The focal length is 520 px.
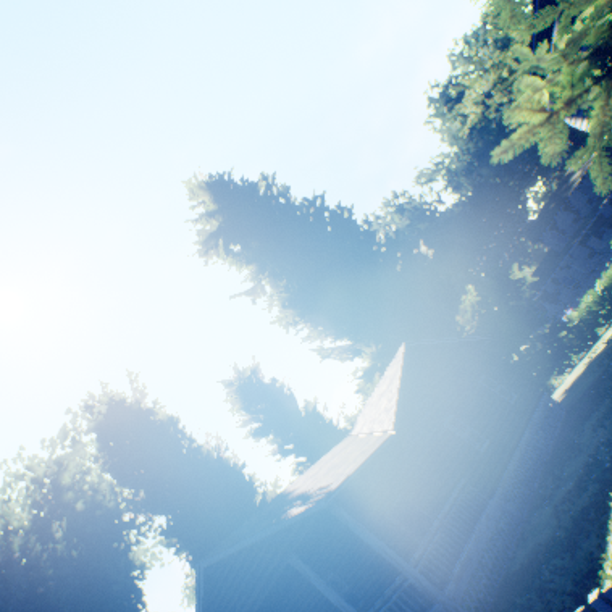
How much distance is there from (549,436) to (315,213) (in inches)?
651

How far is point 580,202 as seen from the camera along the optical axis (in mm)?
64585

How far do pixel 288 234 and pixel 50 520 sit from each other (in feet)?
68.5

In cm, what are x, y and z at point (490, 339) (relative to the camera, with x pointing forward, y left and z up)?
(2823, -934, -193)

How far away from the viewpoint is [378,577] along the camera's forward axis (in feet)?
62.2

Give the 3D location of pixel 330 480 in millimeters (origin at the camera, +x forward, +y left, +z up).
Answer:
(14651, -639, -5058)

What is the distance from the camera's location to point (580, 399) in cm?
2254

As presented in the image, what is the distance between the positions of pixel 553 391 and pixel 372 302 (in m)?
14.0

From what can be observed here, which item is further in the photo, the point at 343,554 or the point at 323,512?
the point at 343,554

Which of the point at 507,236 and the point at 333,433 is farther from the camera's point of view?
the point at 507,236

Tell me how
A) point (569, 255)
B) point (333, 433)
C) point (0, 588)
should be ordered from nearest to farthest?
point (0, 588) < point (333, 433) < point (569, 255)

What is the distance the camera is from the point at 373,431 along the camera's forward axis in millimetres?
18864

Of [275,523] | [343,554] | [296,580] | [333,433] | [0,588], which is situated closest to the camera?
[275,523]

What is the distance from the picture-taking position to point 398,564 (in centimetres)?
1250

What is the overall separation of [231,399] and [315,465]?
15484mm

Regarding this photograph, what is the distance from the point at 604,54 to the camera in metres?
4.23

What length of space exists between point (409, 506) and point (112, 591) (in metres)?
17.3

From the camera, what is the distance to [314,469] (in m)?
20.1

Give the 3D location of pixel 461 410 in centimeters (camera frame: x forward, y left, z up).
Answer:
(2033, -577, -411)

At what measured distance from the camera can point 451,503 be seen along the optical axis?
1539 centimetres

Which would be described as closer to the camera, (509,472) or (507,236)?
(509,472)

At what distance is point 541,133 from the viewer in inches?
176

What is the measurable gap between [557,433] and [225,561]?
47.1 feet
